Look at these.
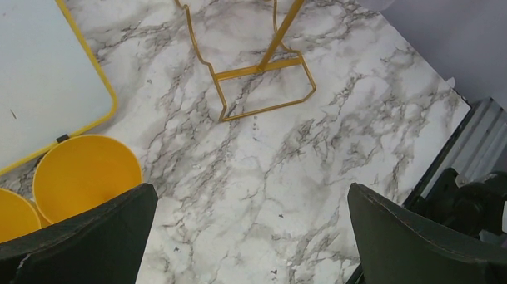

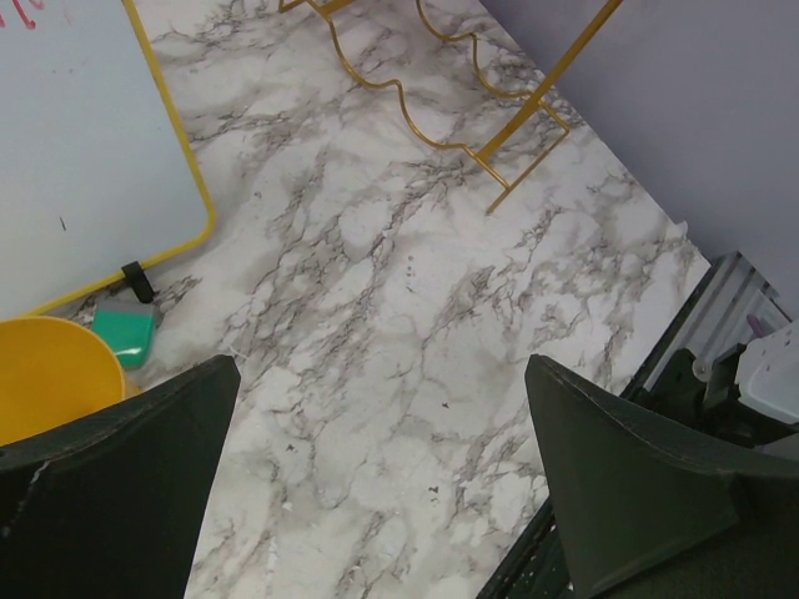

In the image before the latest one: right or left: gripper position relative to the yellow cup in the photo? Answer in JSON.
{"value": "right"}
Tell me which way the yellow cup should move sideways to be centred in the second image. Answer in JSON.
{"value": "right"}
